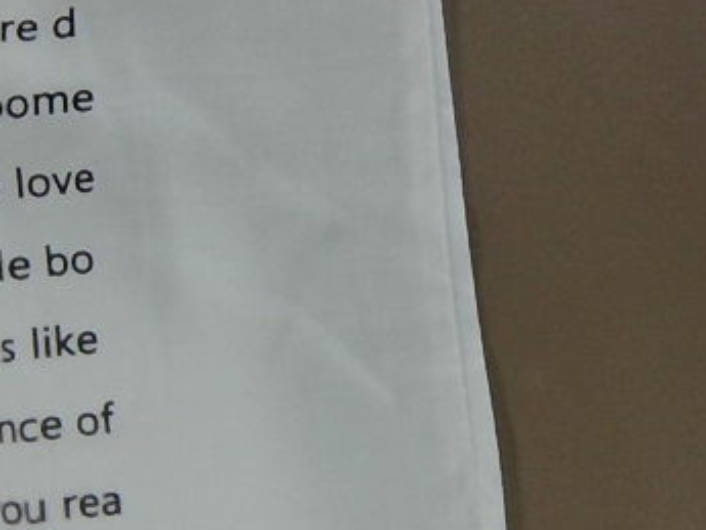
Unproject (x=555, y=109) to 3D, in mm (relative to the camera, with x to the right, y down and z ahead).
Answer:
(56, -43, 255)

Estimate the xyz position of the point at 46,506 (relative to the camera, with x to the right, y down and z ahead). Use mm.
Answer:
(-80, 63, 266)

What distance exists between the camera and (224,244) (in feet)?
0.849

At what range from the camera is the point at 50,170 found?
0.266m

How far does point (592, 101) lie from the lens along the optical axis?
0.253 m

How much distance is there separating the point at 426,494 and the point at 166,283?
88 millimetres

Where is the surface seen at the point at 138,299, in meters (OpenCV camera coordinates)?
(-0.057, 0.009, 0.262)

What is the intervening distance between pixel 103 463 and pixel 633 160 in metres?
0.163

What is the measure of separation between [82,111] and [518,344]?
5.30 inches

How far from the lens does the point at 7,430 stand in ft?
0.878

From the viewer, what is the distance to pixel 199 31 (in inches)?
10.23

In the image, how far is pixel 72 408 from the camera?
0.265 metres

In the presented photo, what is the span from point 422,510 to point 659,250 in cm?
9.3

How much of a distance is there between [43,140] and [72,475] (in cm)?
9.0

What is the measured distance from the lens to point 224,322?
0.259 meters

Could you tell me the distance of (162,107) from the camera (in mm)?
261

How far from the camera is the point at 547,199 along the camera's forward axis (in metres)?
0.256

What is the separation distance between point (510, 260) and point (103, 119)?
117 mm
